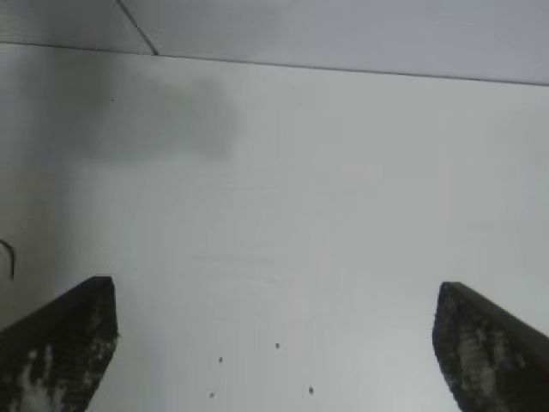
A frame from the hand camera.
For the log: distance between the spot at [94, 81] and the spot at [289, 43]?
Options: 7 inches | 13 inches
7 inches
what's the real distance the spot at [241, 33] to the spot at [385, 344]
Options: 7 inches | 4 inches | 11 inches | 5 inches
11 inches
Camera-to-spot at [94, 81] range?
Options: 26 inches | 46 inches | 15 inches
15 inches
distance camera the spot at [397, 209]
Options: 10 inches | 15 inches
15 inches
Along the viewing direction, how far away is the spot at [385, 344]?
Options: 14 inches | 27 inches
14 inches
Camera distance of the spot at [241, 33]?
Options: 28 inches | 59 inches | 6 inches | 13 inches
13 inches
